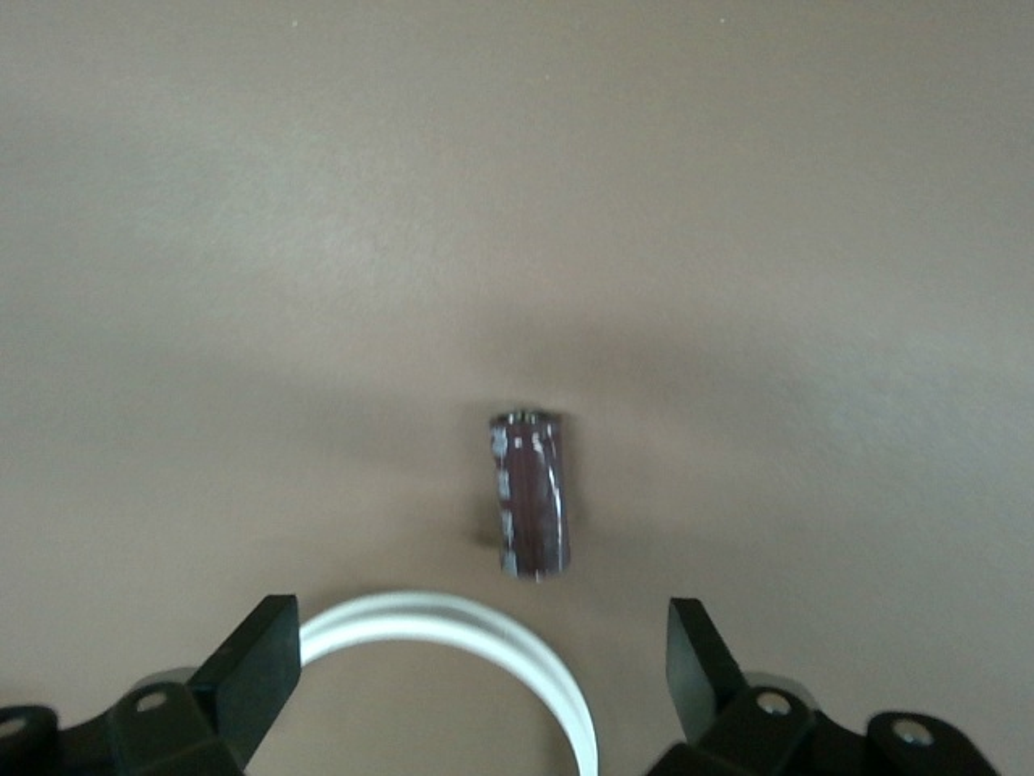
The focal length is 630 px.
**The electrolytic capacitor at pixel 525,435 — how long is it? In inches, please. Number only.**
2.7

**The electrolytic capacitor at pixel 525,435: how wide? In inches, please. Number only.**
1.0

